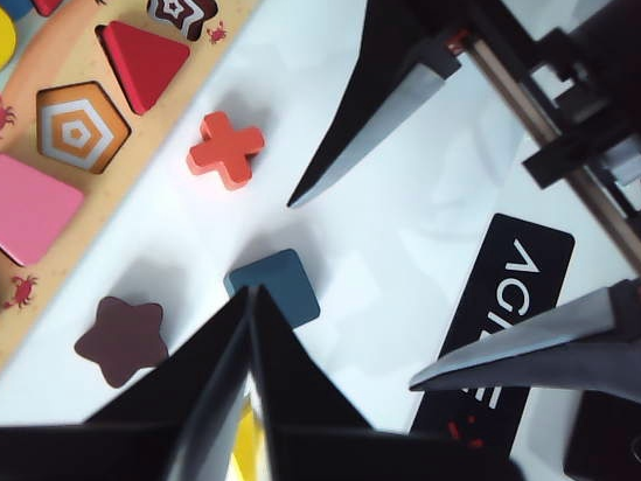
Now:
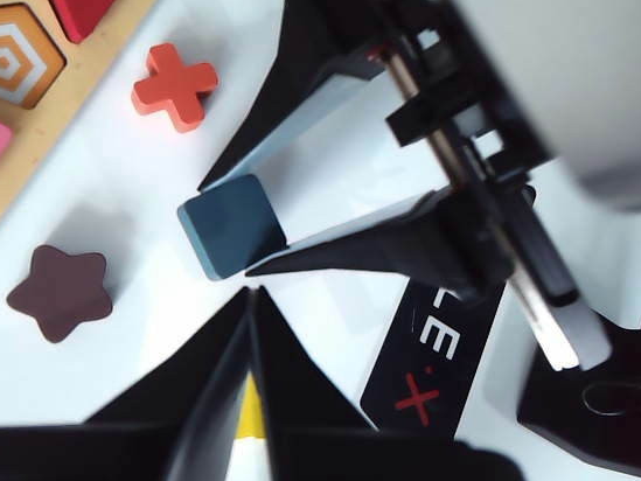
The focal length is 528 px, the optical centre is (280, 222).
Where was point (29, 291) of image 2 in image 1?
[94, 339]
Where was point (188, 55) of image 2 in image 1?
[237, 121]
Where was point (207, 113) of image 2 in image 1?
[254, 173]
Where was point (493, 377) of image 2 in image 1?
[538, 428]
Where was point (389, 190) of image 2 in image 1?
[427, 241]
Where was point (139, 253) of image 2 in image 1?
[192, 303]
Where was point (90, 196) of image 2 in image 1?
[149, 251]
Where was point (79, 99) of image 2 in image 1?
[141, 164]
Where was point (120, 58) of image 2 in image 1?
[177, 126]
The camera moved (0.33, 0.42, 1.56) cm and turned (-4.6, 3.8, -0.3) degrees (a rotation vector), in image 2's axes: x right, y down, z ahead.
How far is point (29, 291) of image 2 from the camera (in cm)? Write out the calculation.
Same point in image 1: (94, 339)
Lens distortion: small
With the camera's turn undone = (94, 339) rotated by (4.6, -3.8, 0.3) degrees = (56, 297)
Disparity in x = 56 − 29 = 27 px
Pixels from centre = 56 − 280 = -224 px
Depth = (focal length × move right − pixels from centre × move ahead) ÷ disparity = (528 × 0.33 − (-224) × 1.56) ÷ 27 = (174.24 − (-349.44)) ÷ 27 = 523.68 ÷ 27 = 19.4 cm
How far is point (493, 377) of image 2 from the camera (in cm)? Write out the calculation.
Same point in image 1: (538, 428)
Lens distortion: small
With the camera's turn undone = (538, 428) rotated by (4.6, -3.8, 0.3) degrees = (489, 377)
Disparity in x = 489 − 493 = -4 px, too small to triangulate
Depth ≈ 29.9 cm
